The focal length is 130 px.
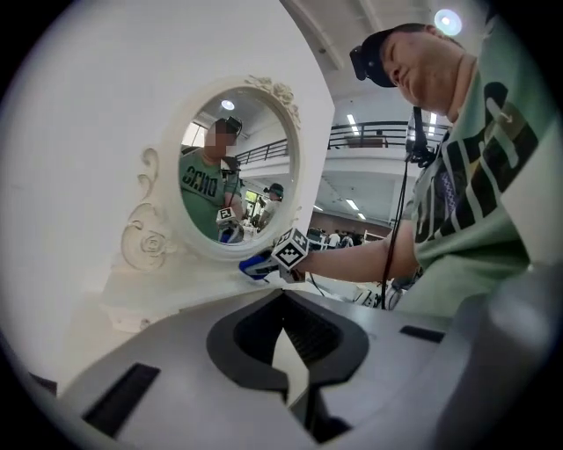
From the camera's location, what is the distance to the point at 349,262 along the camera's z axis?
0.311 m

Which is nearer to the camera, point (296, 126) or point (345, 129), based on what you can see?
point (296, 126)

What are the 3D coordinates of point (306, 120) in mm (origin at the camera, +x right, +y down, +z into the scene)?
(126, -521, 557)

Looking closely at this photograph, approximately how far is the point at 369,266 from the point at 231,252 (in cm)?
41.7

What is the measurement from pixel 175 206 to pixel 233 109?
0.362 metres

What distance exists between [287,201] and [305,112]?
1.516 feet

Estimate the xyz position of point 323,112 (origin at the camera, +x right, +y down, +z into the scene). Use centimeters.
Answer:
(26.2, -70.4, 66.6)

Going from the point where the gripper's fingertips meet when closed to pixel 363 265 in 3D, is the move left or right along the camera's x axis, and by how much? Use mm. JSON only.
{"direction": "right", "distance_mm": 196}

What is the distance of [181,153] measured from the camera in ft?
0.863

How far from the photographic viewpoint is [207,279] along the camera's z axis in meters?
0.368

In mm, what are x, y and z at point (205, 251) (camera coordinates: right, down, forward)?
(-229, 80, 368)

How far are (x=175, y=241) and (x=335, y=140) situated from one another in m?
3.670

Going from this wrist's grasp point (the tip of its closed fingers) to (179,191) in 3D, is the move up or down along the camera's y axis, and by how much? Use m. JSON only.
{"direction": "up", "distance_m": 0.139}

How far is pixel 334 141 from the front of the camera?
9.380ft

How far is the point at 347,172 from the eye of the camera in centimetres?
252.1

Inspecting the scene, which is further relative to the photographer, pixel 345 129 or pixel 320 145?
pixel 345 129

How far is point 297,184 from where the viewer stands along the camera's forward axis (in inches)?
23.49

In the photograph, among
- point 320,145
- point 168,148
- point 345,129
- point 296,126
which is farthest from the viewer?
point 345,129

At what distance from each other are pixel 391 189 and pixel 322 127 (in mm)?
2966

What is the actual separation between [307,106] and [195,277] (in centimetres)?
88.3

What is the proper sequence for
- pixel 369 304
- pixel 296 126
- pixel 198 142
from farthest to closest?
pixel 369 304 > pixel 296 126 > pixel 198 142

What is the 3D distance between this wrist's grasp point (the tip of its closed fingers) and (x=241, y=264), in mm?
340

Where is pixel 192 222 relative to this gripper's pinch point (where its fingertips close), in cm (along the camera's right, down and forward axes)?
(-25.1, -6.0, 21.6)

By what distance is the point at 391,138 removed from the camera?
79.86 inches

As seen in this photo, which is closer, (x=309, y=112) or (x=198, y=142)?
(x=198, y=142)

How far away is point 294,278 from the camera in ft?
1.279

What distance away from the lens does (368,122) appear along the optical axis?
2.280 metres
